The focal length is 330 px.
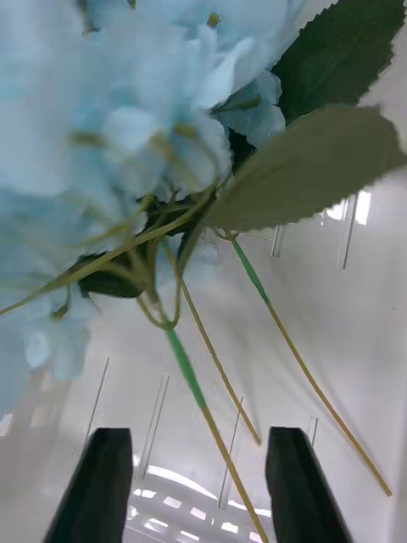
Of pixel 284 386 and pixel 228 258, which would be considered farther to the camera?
pixel 228 258

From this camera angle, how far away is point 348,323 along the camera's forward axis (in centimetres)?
22.8

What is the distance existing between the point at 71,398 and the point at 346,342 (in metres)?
0.210

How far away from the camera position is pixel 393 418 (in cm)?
21.1

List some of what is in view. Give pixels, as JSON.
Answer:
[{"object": "blue flower", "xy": [127, 127]}]

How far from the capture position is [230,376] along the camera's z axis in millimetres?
238

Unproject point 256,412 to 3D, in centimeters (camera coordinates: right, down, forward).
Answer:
(3.8, 9.8, 22.9)

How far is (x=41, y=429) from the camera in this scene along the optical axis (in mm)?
248

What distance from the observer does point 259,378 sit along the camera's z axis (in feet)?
0.765

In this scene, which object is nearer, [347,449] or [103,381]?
[347,449]

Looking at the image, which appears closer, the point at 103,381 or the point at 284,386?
the point at 284,386

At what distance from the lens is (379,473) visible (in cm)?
20.7

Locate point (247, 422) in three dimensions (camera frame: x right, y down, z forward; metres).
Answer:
(0.031, 0.105, 0.229)

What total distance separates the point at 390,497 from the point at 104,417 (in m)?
0.198

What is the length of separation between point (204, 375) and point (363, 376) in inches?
4.24

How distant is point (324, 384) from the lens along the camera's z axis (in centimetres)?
22.3

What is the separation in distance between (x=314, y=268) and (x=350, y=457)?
126mm

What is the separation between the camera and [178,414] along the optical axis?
240mm
